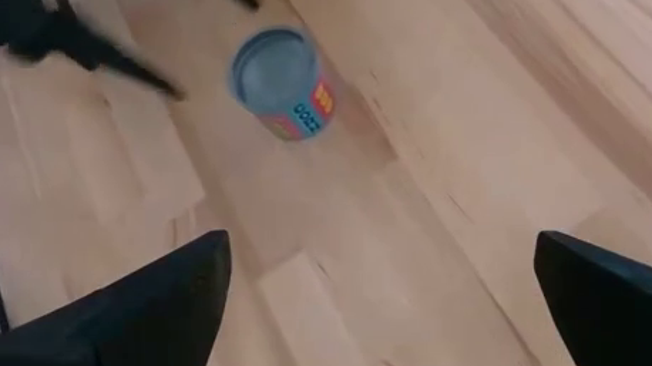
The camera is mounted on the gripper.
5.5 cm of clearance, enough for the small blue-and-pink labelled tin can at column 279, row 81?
no
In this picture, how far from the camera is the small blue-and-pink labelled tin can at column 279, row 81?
0.31 m
